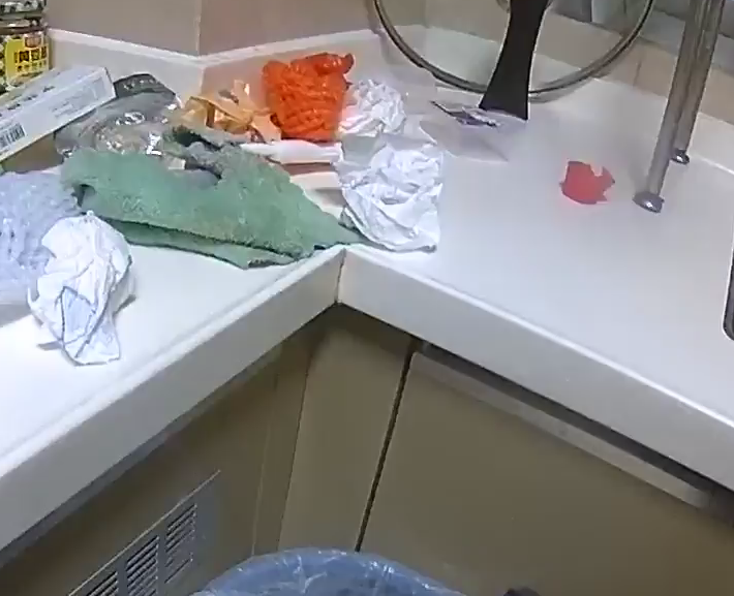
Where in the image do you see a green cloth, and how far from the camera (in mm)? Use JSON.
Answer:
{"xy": [202, 201], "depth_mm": 427}

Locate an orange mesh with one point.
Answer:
[308,90]

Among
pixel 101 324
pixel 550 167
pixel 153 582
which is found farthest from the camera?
pixel 550 167

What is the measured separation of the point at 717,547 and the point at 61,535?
0.386 m

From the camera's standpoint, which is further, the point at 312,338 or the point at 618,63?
the point at 618,63

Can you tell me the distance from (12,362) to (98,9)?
45.9cm

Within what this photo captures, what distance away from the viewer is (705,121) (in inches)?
34.33

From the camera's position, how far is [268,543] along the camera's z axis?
619 mm

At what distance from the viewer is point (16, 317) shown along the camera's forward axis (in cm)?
35.4

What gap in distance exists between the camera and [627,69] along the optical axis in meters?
0.912

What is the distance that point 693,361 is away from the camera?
442mm

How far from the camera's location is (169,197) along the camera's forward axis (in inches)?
16.38

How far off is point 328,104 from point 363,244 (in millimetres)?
134

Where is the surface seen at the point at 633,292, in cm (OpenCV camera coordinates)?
(18.3, -0.8, 50.8)

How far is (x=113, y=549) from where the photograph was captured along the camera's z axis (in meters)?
0.400

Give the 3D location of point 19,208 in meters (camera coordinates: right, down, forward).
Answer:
(-0.175, -0.050, 0.364)

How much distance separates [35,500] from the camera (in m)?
0.284

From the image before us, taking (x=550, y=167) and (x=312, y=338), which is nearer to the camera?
(x=312, y=338)

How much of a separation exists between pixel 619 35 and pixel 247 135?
577mm
